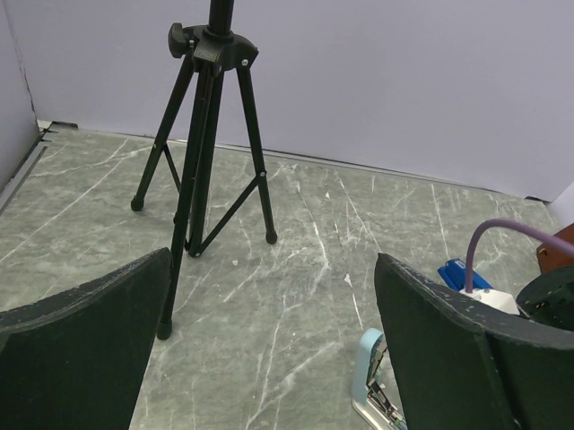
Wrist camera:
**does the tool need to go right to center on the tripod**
no

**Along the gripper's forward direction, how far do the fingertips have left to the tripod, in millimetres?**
~203 millimeters

